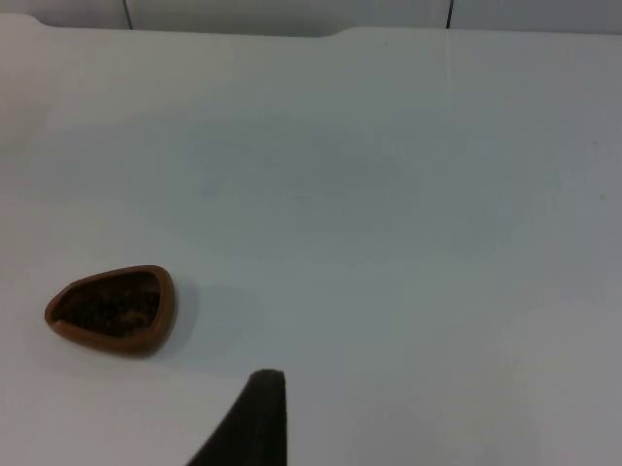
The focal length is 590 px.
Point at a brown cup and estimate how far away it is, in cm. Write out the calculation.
Location: (152, 279)
Edge pixels: (46, 309), (174, 309)
Size in the image = 174 − 46 = 128 px
Actual size ≈ 9.7 cm
Depth = focal length × actual size / size in the image = 590 × 9.7 / 128 = 44.7 cm
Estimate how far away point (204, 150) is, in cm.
58.8
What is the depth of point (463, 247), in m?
0.500
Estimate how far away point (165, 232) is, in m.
0.518
